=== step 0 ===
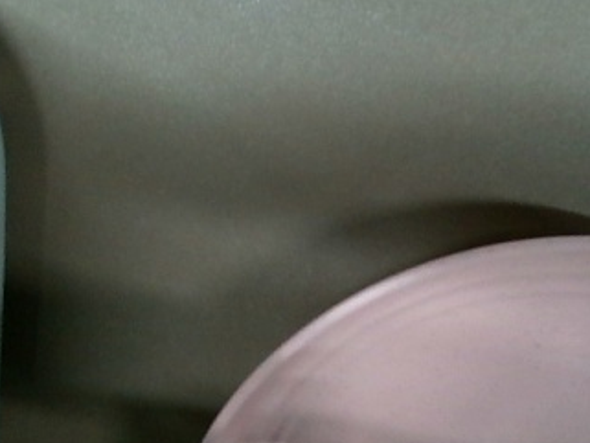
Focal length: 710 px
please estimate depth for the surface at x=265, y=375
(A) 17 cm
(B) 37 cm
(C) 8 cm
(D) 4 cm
A
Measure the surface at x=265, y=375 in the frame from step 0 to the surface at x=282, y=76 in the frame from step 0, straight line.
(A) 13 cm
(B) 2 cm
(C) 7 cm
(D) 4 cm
C
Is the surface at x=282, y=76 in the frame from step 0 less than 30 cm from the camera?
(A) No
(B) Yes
B
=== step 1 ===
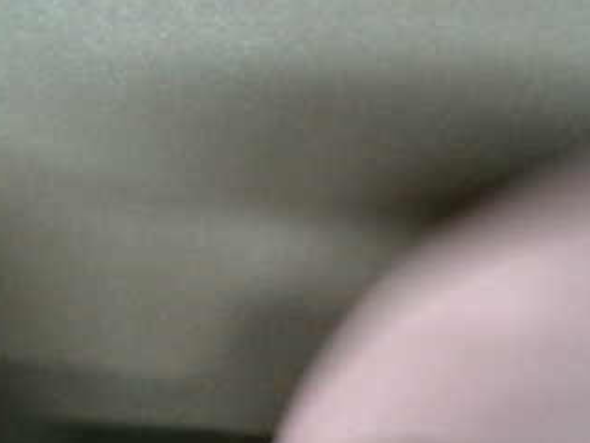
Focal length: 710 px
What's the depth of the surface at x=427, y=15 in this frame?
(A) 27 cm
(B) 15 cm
B
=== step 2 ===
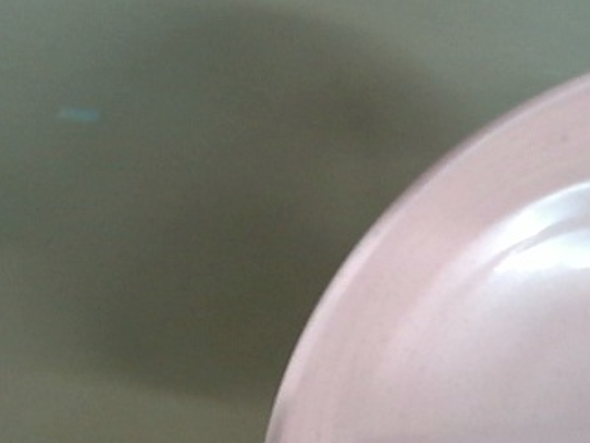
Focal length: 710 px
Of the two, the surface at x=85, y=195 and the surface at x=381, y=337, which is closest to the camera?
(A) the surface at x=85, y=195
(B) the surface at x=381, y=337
B
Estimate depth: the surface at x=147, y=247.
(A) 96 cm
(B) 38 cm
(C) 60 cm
B
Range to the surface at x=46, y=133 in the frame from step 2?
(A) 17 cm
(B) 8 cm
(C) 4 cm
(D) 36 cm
D
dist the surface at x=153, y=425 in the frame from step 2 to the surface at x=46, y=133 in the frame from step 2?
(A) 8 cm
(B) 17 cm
B
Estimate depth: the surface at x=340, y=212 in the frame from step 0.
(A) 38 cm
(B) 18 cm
B
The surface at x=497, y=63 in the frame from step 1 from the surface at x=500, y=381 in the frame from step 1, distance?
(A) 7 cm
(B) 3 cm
A
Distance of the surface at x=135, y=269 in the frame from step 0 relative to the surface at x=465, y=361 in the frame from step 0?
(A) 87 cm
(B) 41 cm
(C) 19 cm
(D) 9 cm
D
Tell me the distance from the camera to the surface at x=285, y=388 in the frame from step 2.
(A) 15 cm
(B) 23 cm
A
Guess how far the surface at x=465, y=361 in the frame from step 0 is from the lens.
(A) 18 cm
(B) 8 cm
A
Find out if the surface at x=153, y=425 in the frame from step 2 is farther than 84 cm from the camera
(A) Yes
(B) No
B
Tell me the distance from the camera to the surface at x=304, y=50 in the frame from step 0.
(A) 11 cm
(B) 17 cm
B
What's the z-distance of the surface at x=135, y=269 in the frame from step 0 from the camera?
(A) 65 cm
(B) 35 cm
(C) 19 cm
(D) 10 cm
C
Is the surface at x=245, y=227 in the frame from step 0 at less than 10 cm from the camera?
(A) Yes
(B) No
B
